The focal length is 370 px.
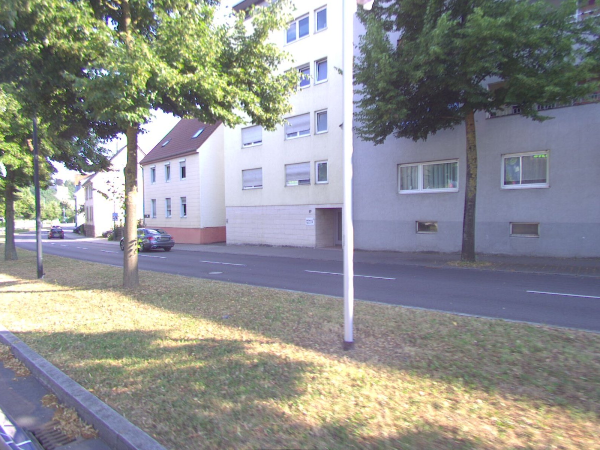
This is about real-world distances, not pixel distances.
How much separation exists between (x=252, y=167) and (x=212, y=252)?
5803mm

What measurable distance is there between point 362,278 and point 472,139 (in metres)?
6.68

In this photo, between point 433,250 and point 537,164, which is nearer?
point 537,164

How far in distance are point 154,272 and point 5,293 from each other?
4.48 m

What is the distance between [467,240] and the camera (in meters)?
15.5

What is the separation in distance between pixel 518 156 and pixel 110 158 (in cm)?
1719

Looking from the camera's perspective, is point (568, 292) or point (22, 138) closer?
point (568, 292)

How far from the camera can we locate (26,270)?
41.8ft

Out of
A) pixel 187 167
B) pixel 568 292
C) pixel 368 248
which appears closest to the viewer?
pixel 568 292

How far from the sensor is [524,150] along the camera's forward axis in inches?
558

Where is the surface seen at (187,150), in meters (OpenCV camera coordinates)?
(-8.55, -5.44, 28.07)

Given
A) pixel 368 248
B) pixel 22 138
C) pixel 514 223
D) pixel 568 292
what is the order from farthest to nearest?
pixel 368 248 > pixel 514 223 > pixel 22 138 > pixel 568 292

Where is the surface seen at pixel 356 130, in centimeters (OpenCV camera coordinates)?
(62, -103, 418)

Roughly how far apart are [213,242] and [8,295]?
20590 mm

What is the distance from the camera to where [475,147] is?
13058mm

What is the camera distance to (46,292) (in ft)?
25.6

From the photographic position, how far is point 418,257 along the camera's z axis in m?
15.5

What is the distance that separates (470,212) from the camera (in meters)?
15.4

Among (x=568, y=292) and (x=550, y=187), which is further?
(x=550, y=187)

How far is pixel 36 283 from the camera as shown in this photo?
9287mm

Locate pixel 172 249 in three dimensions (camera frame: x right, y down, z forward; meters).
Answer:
(-7.81, 1.48, 22.63)

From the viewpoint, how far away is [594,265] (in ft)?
38.9

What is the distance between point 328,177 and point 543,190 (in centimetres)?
952
